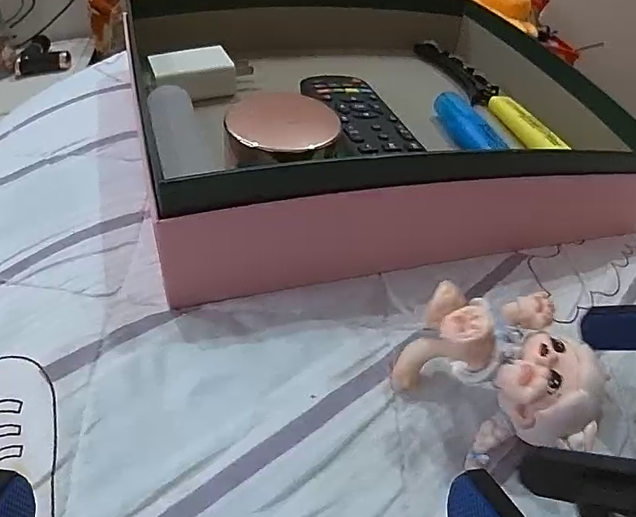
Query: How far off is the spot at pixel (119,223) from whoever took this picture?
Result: About 21.6 cm.
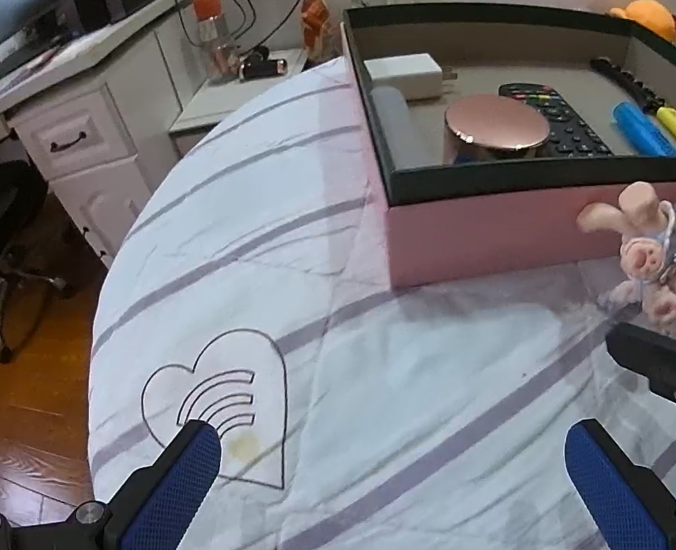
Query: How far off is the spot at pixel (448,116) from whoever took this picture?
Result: About 16.2 cm.
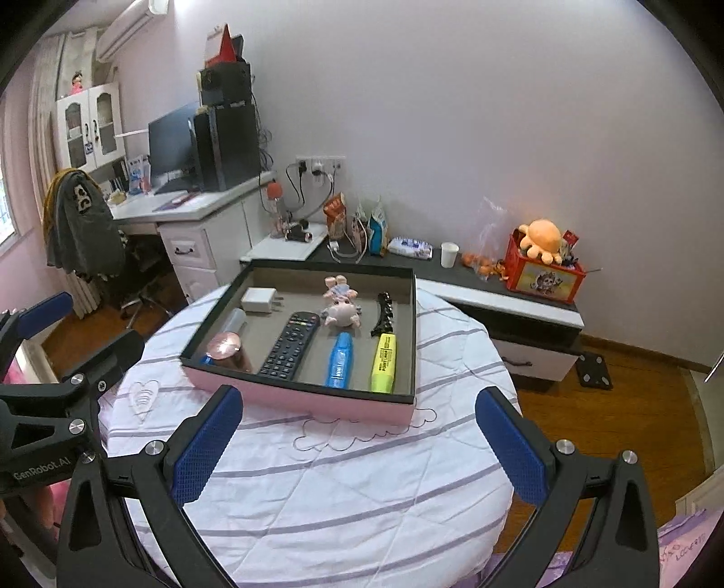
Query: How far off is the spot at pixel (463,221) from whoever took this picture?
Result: About 110.8 cm.
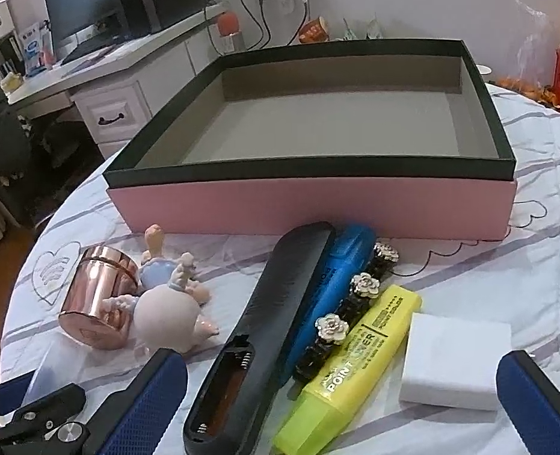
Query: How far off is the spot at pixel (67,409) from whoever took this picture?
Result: About 17.2 cm.
